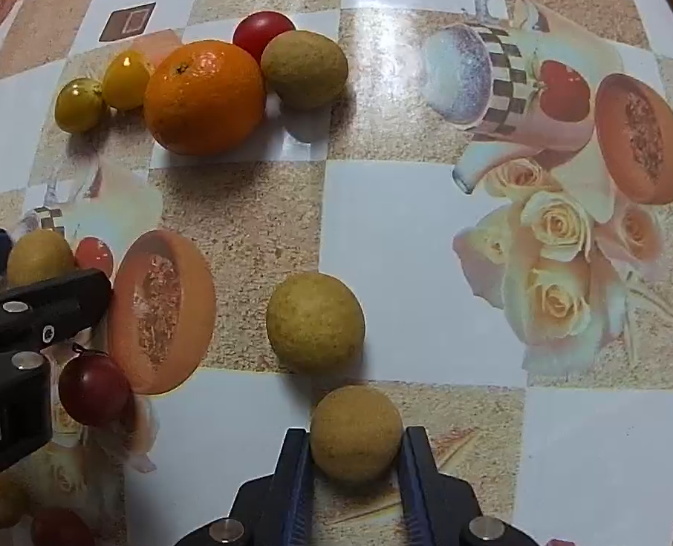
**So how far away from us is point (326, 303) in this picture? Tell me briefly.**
4.4 in.

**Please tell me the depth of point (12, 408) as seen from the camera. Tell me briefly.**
Approximately 2.6 in.

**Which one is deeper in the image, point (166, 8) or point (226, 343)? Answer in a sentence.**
I think point (166, 8).

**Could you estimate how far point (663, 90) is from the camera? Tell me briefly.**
Maybe 5.3 in.

